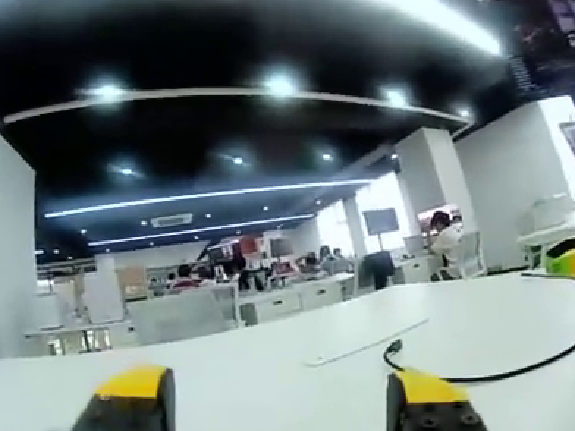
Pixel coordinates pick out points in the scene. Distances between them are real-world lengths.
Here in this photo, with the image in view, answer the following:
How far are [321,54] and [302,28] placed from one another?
45.5cm

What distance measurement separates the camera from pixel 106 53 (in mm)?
2106

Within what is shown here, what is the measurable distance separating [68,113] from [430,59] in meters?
4.160

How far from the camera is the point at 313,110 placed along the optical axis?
12.962ft

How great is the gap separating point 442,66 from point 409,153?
1735 millimetres

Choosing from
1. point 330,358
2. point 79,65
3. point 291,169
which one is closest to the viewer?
point 330,358

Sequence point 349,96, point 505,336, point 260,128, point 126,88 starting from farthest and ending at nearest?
point 260,128 → point 349,96 → point 126,88 → point 505,336

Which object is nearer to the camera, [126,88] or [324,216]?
[126,88]

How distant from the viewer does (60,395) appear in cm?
40.9

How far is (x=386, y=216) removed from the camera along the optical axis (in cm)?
442.2

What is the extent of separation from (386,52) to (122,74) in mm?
2688

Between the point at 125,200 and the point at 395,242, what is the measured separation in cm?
533.2

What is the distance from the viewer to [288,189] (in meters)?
5.664

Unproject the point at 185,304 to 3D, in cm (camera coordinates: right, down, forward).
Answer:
(-42.6, 37.2, 121.5)

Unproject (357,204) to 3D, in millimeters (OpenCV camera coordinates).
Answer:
(1357, -216, 5934)

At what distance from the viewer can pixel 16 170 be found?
219.6 cm

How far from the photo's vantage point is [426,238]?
3.821 metres

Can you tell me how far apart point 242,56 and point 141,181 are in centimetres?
292.1

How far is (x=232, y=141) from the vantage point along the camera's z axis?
4288 millimetres

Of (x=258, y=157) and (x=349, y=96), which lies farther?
(x=258, y=157)

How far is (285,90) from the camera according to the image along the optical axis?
3027 mm

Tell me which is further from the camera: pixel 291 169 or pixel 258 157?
pixel 291 169

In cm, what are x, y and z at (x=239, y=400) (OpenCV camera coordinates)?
(-6.7, 27.2, 39.2)
